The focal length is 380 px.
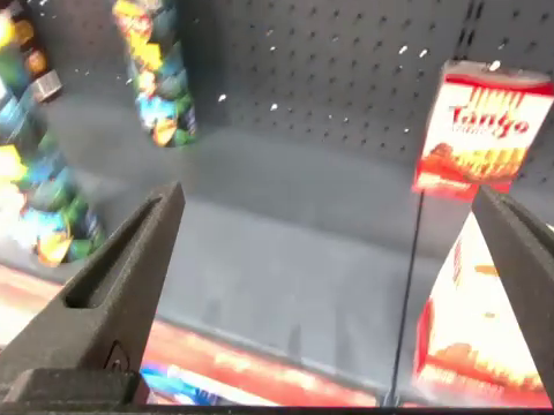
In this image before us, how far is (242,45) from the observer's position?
1.540 ft

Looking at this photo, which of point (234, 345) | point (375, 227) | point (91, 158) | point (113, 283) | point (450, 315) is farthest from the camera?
point (91, 158)

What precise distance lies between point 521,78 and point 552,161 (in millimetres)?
116

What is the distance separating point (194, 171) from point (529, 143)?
1.262 feet

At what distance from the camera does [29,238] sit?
1.163 ft

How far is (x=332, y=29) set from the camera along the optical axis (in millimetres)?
413

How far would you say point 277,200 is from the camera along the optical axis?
434 millimetres

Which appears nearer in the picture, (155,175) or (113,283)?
(113,283)

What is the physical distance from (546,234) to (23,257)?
424 millimetres

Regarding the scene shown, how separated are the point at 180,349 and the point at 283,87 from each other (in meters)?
0.332

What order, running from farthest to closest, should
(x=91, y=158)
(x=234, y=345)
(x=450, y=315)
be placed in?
1. (x=91, y=158)
2. (x=234, y=345)
3. (x=450, y=315)

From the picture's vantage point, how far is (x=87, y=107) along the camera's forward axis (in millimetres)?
590

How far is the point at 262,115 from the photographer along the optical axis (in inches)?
20.80

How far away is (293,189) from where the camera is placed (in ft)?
1.460

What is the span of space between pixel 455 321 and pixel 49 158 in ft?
1.086

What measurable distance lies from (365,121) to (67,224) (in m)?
0.346

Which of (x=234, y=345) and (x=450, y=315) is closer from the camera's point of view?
(x=450, y=315)

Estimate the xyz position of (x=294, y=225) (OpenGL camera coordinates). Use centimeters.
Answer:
(2.0, -1.9, -40.6)

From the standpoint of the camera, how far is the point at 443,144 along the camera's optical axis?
419 millimetres

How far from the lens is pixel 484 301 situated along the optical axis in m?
0.205

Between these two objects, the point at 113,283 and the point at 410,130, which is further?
the point at 410,130

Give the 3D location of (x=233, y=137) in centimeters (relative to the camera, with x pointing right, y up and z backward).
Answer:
(-5.8, 9.5, -52.0)

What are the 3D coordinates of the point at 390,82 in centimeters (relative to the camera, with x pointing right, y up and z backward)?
(13.2, 14.5, -42.8)
